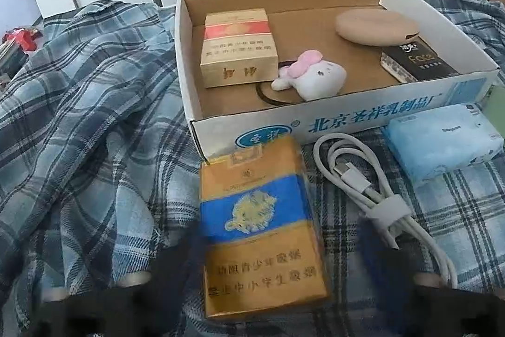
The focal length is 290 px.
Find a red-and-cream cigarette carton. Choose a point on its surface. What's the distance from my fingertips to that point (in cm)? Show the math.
Where the fingertips would meet: pixel (281, 222), depth ~ 13.1 cm
Red-and-cream cigarette carton: pixel (238, 48), depth ~ 20.1 cm
Forward = object depth - fingertip depth = 20.1 - 13.1 = 7.0 cm
Right of the fingertips ~ -3.2 cm
Down from the fingertips ~ -10.8 cm
Straight-line distance = sqrt(forward**2 + right**2 + down**2) = sqrt(7.0**2 + (-3.2)**2 + (-10.8)**2) = 13.3 cm
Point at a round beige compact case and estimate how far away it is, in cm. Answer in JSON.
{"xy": [376, 27], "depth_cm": 22.1}
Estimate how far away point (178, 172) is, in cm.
16.1
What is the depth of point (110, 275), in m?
0.12
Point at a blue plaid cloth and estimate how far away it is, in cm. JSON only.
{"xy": [64, 169], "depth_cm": 13.8}
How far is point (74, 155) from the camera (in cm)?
14.4
